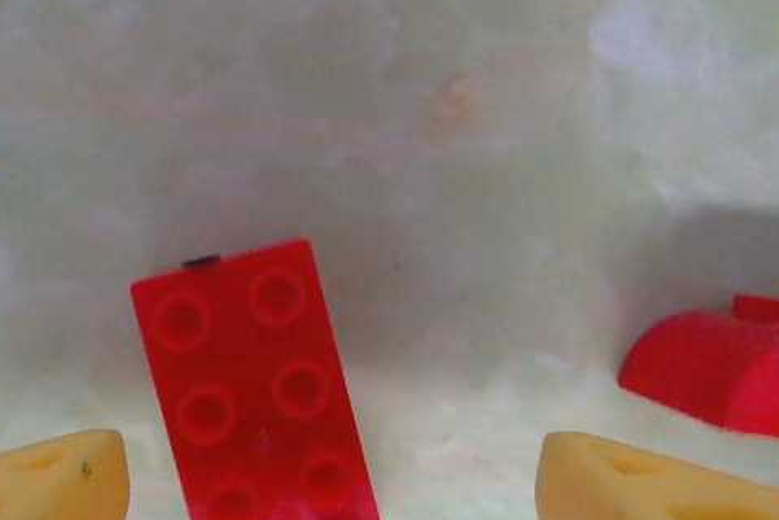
If the photo were cut along a vertical line running between the red arched brick seen at (760,373) and the long red brick seen at (261,422), which piece would hold the red arched brick seen at (760,373), the left or right one?
=> right
Counting sideways only, which of the long red brick seen at (261,422) or the red arched brick seen at (760,373) sits farther from the right side of the frame?
=> the long red brick
